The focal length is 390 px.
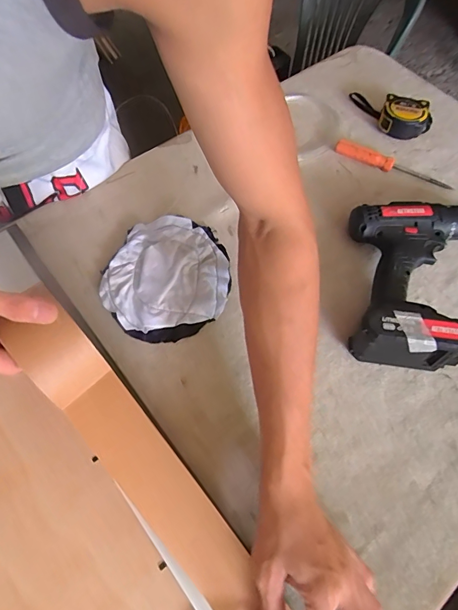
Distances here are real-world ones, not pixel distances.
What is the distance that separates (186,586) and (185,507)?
0.063 metres

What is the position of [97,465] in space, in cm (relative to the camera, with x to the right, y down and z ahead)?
(-12.2, 14.7, 39.0)

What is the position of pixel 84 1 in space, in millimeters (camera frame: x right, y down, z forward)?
(-67, -141, 173)

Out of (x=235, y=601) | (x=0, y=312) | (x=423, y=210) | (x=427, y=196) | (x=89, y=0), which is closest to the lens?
(x=89, y=0)

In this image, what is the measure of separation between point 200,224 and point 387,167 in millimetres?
289

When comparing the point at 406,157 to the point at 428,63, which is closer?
the point at 406,157

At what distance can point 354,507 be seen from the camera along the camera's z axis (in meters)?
0.392

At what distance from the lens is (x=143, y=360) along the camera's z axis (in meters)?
0.453

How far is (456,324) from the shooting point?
1.259 ft

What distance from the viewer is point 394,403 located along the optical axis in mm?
430

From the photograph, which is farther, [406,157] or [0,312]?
[406,157]

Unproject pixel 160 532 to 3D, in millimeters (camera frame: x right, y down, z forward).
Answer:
(-55, 183, 344)

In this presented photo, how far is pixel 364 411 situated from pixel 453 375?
0.110m

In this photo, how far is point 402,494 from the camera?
0.394 meters

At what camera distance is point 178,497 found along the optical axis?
0.344m

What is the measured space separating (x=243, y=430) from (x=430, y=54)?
2.311 meters

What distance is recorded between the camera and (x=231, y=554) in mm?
343

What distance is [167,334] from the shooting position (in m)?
0.452

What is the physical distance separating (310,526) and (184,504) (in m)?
0.103

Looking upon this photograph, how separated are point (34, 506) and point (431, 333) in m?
0.402

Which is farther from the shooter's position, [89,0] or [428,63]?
[428,63]

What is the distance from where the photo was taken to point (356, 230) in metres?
0.488

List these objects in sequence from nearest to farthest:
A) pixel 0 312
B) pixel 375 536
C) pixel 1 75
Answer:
1. pixel 1 75
2. pixel 0 312
3. pixel 375 536
